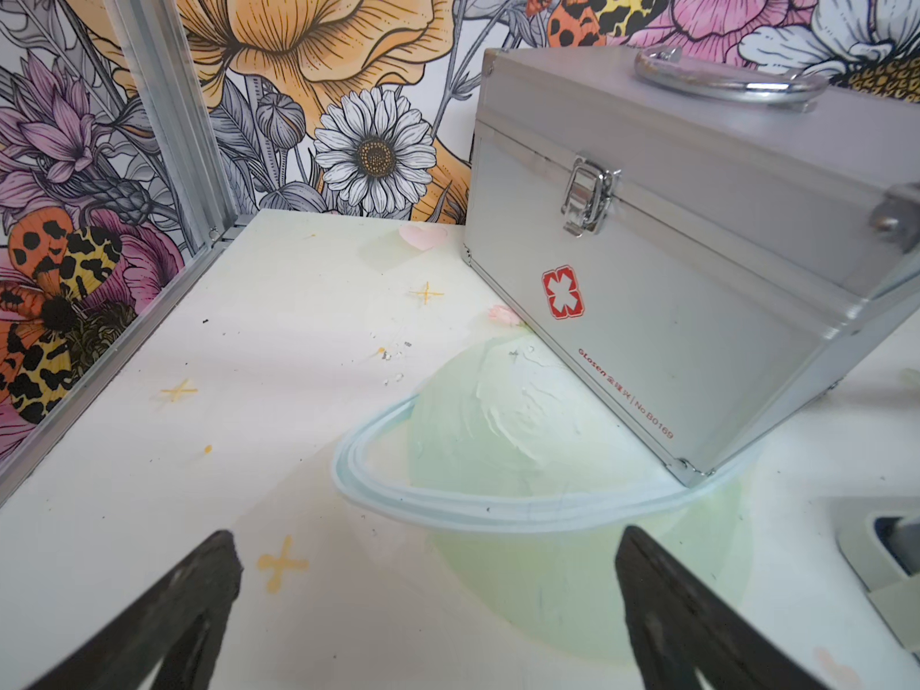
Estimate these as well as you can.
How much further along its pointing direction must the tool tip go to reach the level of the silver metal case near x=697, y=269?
107 mm in the pointing direction.

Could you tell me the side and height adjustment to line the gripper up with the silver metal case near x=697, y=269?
You'd go 122 mm to the right and 33 mm up.

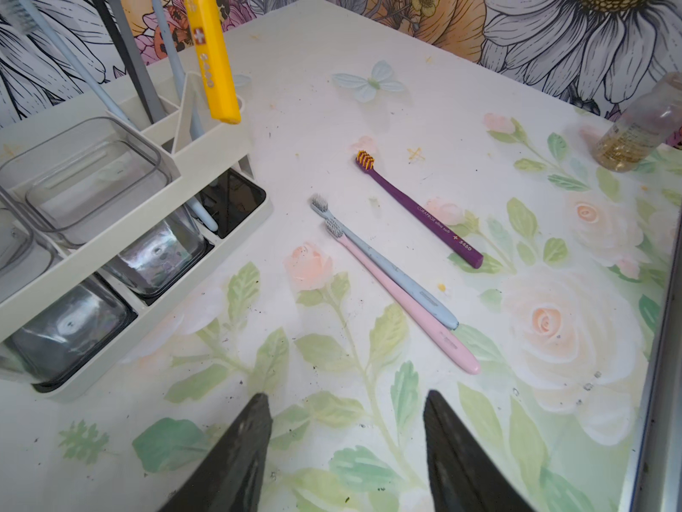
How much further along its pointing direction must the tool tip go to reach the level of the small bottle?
287 mm in the pointing direction.

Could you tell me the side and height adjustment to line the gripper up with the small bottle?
You'd go 330 mm to the right and 59 mm up.

